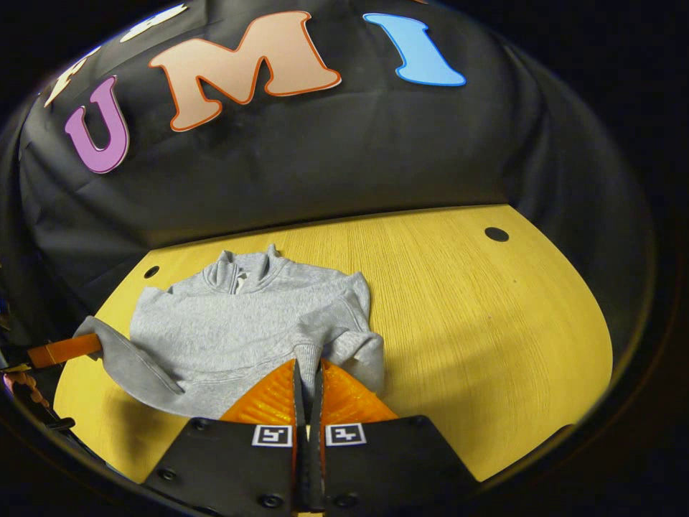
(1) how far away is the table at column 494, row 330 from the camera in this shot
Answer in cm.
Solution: It's 24.4 cm away.
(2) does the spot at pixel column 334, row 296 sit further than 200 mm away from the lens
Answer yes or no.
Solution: yes
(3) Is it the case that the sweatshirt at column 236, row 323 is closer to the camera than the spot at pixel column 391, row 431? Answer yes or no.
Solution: no
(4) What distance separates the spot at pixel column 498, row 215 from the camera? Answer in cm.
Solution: 46.6 cm, roughly.
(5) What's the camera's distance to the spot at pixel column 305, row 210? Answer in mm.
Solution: It's roughly 506 mm from the lens.
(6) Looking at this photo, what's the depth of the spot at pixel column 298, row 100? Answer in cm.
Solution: It's about 34.6 cm away.
